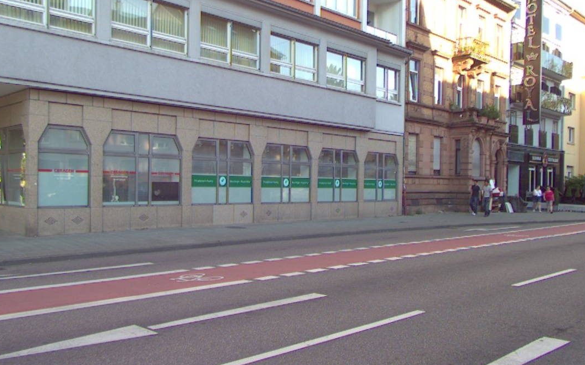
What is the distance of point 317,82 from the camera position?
22678 mm

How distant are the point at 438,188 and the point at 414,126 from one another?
3919 mm

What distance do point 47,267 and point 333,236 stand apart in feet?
32.1

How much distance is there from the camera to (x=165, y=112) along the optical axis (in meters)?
17.7

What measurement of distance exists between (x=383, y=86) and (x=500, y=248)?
13857 mm

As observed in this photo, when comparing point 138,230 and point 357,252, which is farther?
point 138,230

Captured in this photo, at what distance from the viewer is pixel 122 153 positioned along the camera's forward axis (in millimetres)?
16471

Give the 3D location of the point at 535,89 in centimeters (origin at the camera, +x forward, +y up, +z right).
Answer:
(3758, 579, 1545)

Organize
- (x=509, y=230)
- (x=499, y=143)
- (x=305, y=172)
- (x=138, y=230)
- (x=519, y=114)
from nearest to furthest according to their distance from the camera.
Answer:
(x=138, y=230) → (x=509, y=230) → (x=305, y=172) → (x=499, y=143) → (x=519, y=114)

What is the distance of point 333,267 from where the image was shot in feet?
35.2

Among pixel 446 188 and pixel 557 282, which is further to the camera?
pixel 446 188

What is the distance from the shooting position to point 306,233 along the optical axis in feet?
58.8

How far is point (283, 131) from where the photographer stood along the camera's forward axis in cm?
2192

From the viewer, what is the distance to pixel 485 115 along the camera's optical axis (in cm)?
3204

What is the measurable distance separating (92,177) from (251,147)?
6754mm

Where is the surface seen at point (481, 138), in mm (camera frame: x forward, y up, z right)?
(33326, 2451, 10773)

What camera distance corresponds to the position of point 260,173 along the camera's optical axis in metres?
20.9

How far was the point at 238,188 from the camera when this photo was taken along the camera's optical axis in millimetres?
20214

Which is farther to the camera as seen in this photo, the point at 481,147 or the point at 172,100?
the point at 481,147

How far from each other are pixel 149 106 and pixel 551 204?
27735 millimetres

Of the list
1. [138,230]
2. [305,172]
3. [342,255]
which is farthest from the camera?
[305,172]

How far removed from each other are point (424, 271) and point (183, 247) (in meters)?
6.50

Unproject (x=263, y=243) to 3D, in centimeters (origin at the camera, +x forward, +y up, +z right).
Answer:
(1547, -165, -85)
